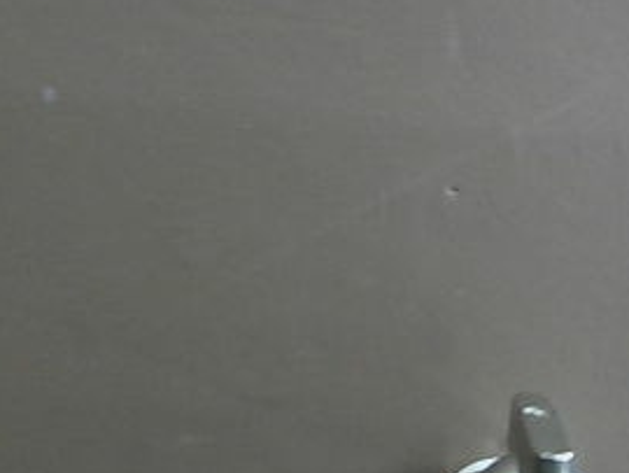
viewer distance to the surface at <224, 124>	26 cm
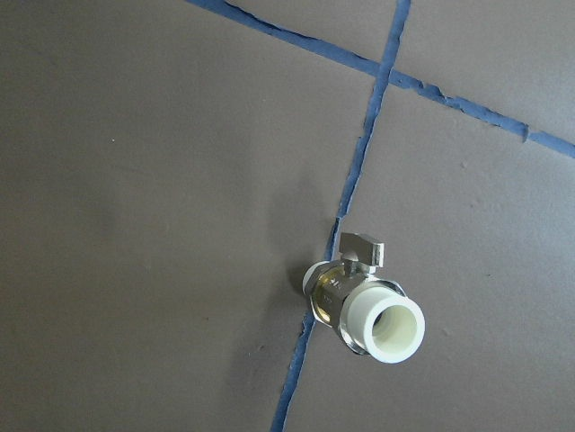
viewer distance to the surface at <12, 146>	24 cm
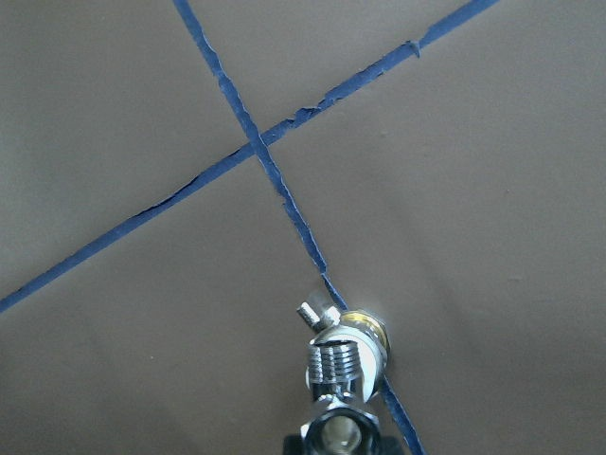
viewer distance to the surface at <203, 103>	33 cm
